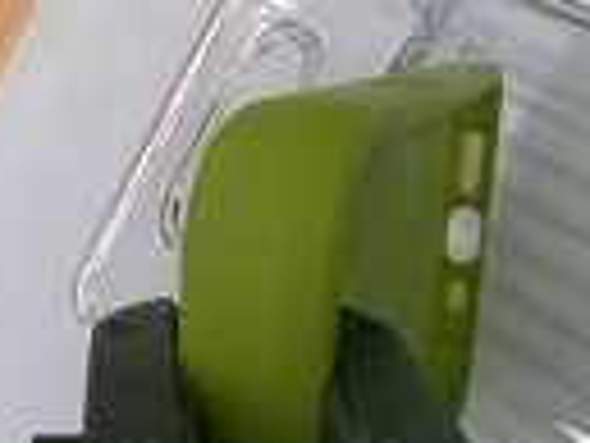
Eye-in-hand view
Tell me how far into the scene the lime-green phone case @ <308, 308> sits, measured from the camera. 9 cm.
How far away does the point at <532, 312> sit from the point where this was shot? 24 cm.
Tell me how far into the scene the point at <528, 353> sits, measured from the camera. 24 cm.
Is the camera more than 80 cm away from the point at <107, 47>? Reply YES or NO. NO.
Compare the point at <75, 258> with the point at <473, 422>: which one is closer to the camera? The point at <473, 422>.
